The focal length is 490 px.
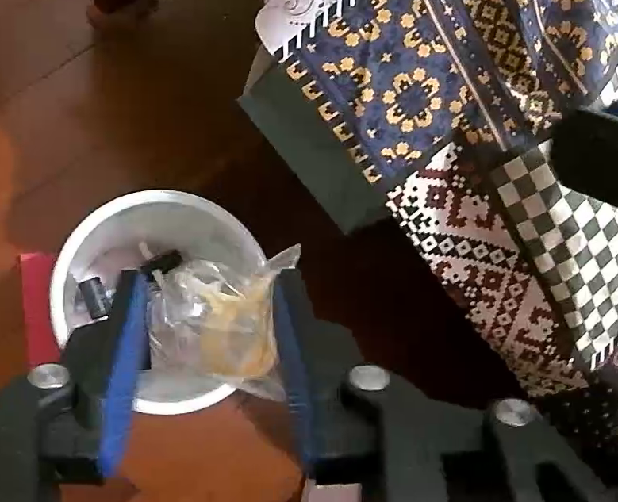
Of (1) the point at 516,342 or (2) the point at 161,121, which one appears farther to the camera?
(2) the point at 161,121

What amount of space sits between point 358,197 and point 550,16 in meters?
0.371

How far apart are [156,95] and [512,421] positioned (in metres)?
0.611

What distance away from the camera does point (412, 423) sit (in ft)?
0.248

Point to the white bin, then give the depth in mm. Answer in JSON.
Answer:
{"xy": [86, 239], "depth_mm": 359}

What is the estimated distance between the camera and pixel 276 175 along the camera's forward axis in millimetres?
648

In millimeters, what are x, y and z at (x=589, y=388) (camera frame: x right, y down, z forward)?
(249, 129, 367)

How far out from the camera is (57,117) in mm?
529

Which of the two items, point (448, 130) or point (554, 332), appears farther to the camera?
point (554, 332)

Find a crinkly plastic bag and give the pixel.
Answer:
(221,327)

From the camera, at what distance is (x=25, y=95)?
513mm

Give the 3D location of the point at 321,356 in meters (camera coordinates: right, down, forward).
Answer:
(0.003, 0.020, 0.093)

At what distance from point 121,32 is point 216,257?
36.1 cm

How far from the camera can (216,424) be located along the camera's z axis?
1.857ft

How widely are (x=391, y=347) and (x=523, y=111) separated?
0.446 meters

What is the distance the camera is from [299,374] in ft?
0.298

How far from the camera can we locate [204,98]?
2.034ft

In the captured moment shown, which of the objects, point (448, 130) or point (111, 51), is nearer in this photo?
point (448, 130)

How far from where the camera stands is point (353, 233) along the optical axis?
0.676 metres
